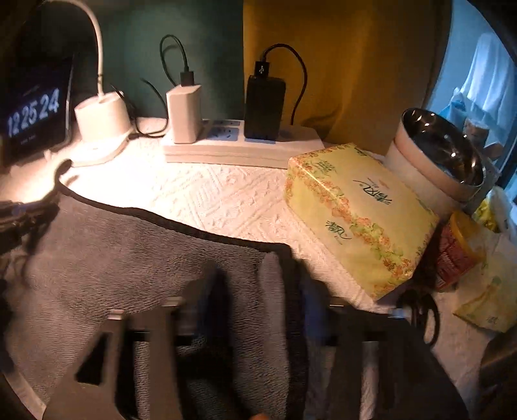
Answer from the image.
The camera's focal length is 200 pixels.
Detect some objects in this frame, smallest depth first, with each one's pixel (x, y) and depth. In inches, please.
1. yellow tissue pack: [378, 228]; 4.2 in
2. white charger: [183, 102]; 6.4 in
3. black charger: [265, 95]; 6.8 in
4. white desk lamp: [104, 124]; 7.8 in
5. white power strip: [224, 142]; 8.0 in

